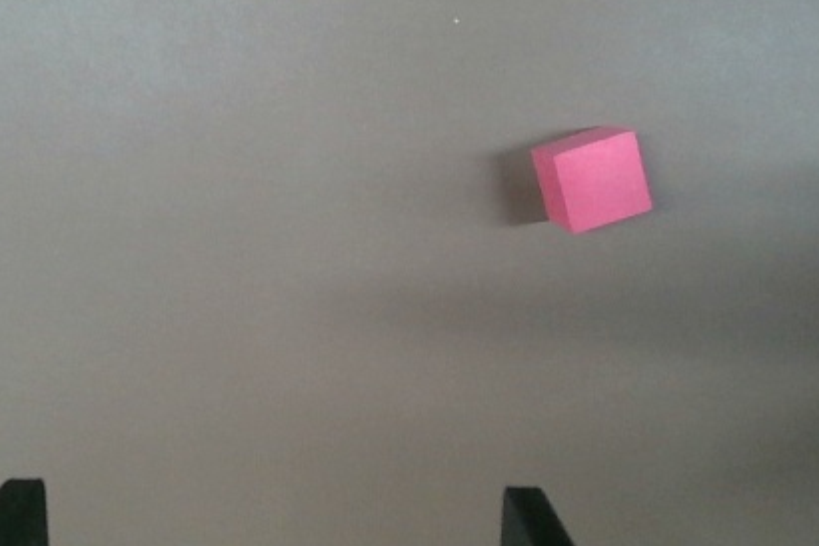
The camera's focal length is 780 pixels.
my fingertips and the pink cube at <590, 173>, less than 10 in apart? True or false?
false
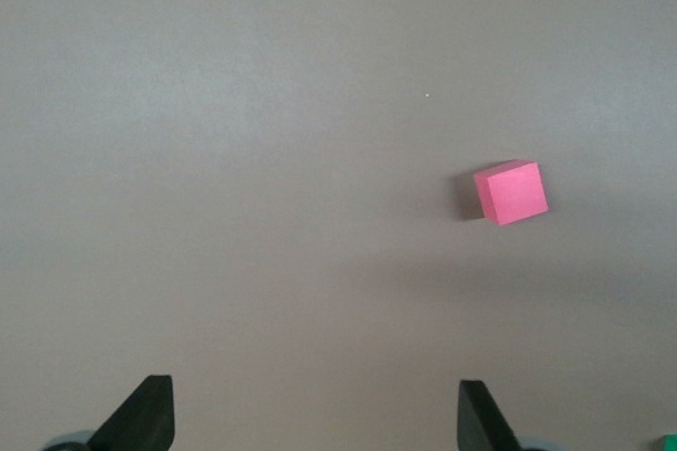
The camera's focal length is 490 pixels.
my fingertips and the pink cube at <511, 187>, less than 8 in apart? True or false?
false
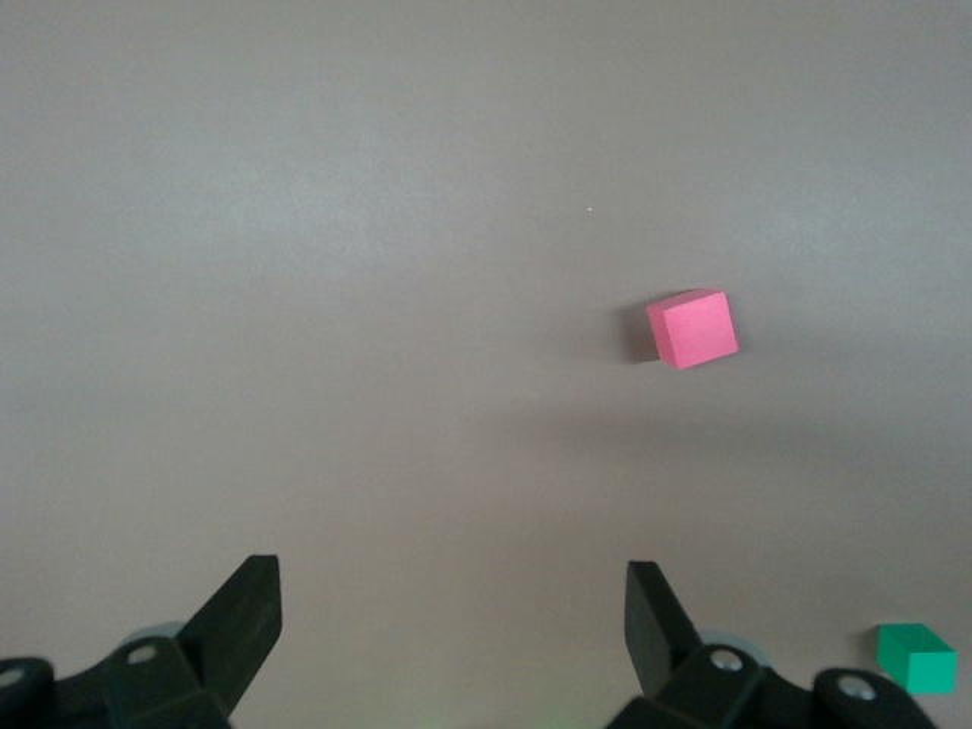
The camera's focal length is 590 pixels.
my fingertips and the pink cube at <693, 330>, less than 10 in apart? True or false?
false
